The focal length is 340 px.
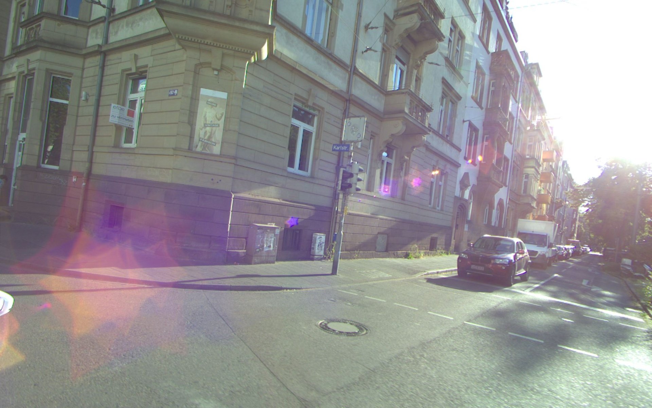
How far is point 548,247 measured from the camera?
21.2 metres

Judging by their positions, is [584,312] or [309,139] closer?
[584,312]

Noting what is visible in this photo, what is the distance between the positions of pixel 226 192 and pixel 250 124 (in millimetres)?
1858

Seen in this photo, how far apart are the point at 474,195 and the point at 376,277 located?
677 inches

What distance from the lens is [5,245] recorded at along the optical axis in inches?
275

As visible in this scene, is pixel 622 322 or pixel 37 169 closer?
pixel 622 322

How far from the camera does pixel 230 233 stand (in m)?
8.41

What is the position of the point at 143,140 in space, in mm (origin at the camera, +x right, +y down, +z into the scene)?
(-4904, -1865, 8954)

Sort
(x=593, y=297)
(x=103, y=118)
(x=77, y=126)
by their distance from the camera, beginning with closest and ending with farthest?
(x=103, y=118), (x=77, y=126), (x=593, y=297)

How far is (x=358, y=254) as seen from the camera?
1256 centimetres

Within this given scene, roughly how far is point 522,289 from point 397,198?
5844 mm

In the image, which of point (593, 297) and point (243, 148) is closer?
point (243, 148)

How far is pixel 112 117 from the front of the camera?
9.34 meters

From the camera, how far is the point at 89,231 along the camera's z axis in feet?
31.9

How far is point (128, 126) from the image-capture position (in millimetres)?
9697

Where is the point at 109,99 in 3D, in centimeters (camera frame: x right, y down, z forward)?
(-656, -328, 1006)

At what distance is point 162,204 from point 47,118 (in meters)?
6.21

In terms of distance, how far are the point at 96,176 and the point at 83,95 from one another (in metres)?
2.67

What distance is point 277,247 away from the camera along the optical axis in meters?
9.13

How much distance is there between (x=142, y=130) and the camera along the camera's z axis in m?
8.98

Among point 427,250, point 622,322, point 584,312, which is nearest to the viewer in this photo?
point 622,322

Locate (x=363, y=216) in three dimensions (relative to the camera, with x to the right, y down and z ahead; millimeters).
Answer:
(1364, 108, 12730)

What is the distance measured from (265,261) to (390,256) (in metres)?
7.24
